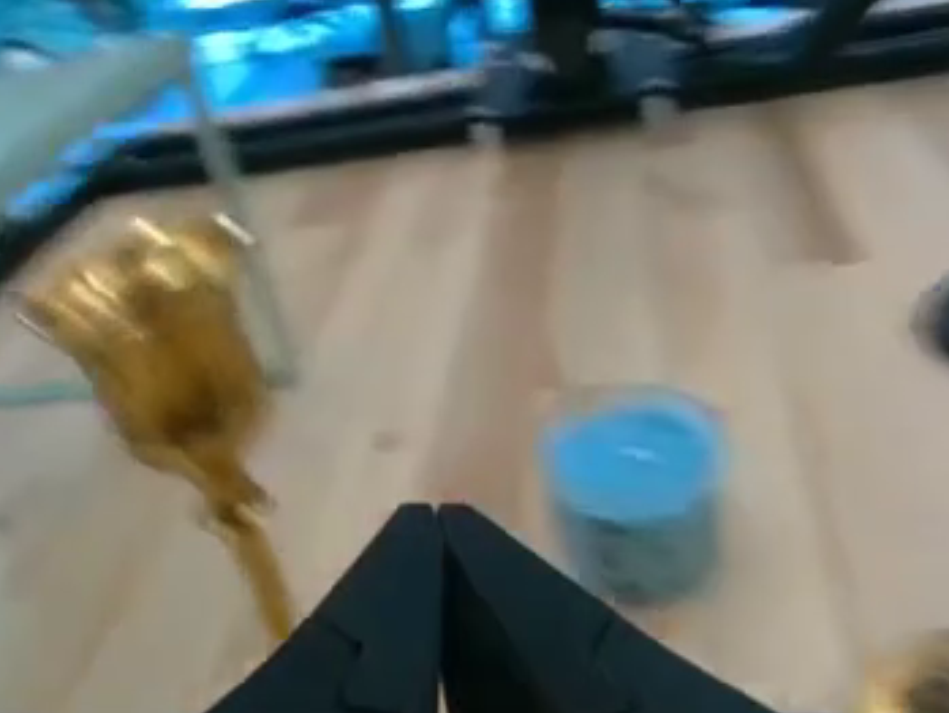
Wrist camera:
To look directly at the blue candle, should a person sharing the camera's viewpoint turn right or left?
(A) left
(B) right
B
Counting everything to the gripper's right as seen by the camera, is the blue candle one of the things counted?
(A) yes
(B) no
A
